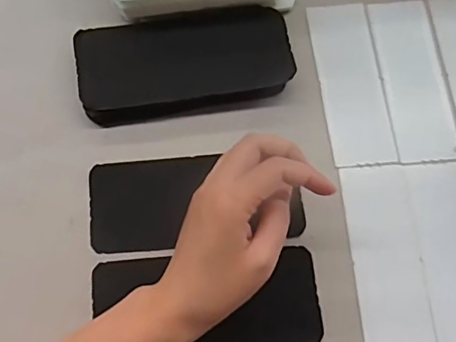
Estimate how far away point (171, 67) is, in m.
0.424
